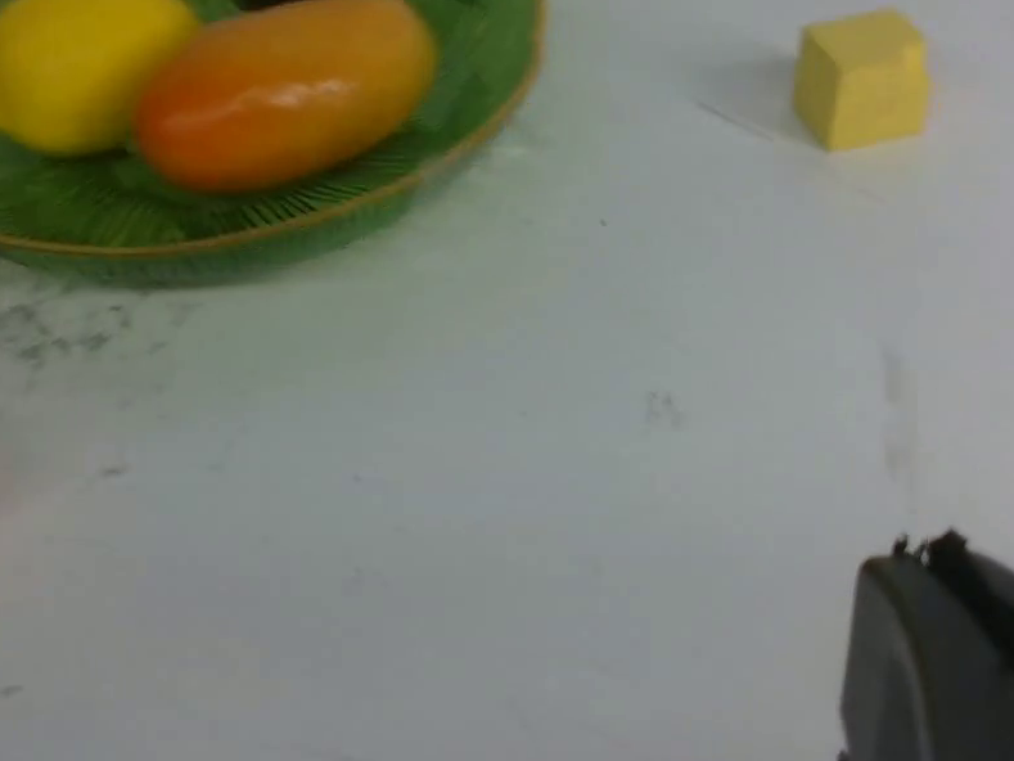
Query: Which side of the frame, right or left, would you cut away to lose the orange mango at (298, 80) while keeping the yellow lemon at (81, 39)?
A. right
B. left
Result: A
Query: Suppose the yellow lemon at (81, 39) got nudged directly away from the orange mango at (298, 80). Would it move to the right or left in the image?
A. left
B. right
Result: A
